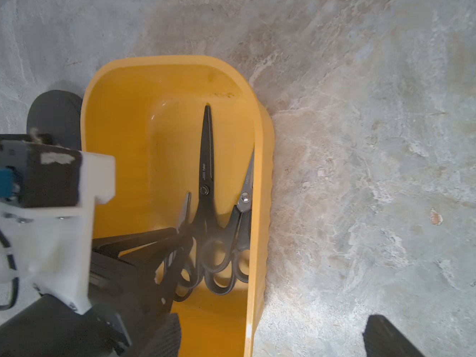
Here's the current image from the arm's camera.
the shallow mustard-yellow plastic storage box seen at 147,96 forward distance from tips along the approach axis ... 7.4 in
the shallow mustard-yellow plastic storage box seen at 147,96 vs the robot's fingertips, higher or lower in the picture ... higher
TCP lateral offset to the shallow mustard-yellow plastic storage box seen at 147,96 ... left by 4.9 in
